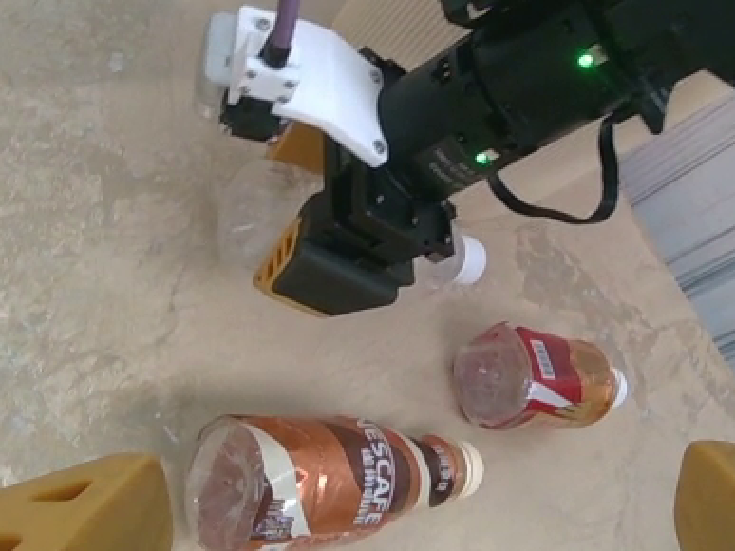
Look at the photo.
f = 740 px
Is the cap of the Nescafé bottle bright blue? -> No, it is cream-coloured.
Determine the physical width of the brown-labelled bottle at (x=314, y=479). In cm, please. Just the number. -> 5.1
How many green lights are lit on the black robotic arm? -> Two green lights.
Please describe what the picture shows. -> A black robotic arm with a gripper reaches over a worn, light brown surface on which several plastic bottles are lying.
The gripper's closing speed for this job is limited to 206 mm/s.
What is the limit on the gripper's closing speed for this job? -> 206 mm/s.
